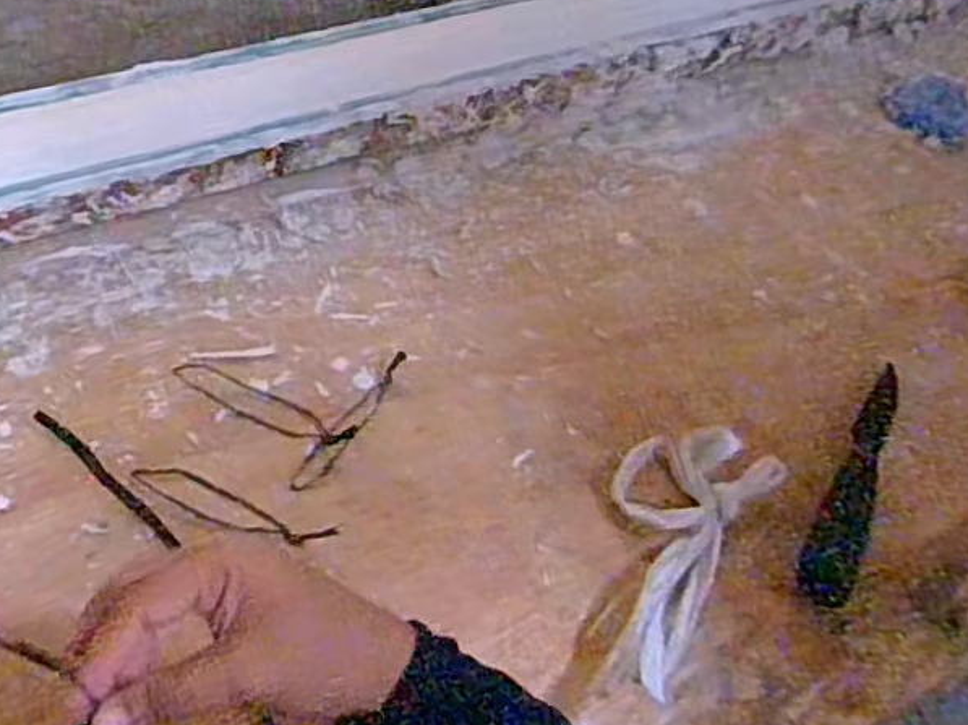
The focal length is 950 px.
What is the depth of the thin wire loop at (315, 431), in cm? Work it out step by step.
Opposite edges: (171, 371), (405, 362)
Physical size: about 14.1 cm
Size in the image = sqrt((405 - 171)^2 + (371 - 362)^2) = 234 px
Distance from the camera = focal length * physical size / size in the image = 950 * 14.1 / 234 = 57.2 cm
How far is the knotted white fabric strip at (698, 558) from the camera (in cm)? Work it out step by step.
Opposite edges: (733, 429), (613, 666)
Physical size: about 14.0 cm
Size in the image = sqrt((733 - 613)^2 + (666 - 429)^2) = 266 px
Distance from the camera = focal length * physical size / size in the image = 950 * 14.0 / 266 = 50.0 cm
